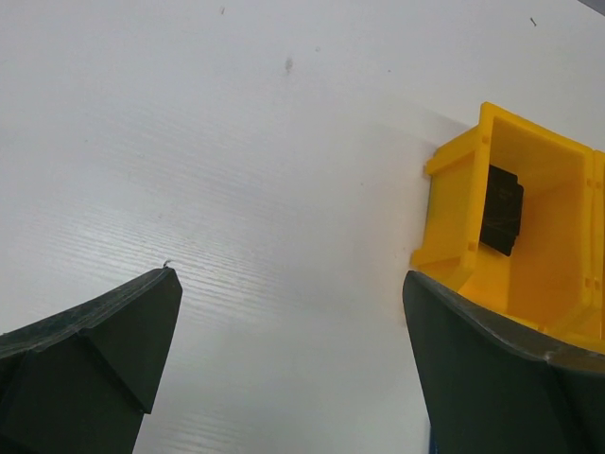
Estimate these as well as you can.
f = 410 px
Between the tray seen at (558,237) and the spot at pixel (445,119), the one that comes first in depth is the tray seen at (558,237).
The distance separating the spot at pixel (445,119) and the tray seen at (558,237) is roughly 15.3 cm.
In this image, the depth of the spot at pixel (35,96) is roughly 29.8 cm.
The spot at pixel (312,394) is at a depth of 31.5 cm.
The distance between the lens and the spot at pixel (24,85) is 29.7 cm.
